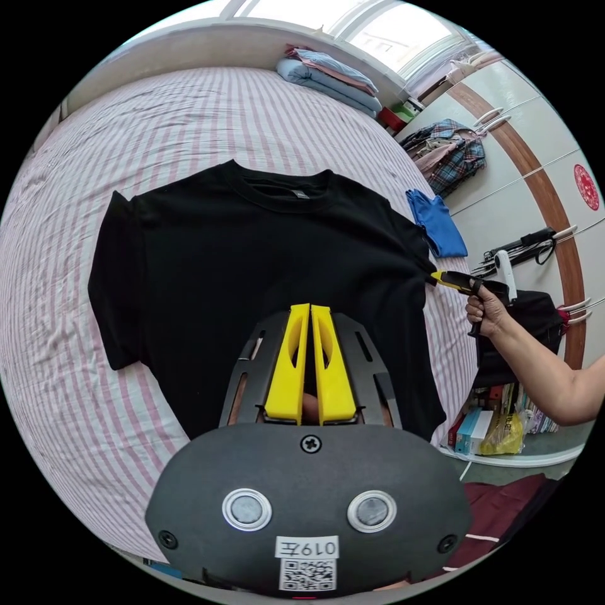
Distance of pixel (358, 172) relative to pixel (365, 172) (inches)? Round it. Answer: 2
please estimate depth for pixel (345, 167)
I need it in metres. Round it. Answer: 0.45
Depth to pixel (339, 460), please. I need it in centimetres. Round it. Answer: 4
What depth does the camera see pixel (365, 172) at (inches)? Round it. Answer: 19
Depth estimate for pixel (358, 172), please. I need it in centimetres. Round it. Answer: 47
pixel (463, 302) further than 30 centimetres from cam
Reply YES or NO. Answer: YES.
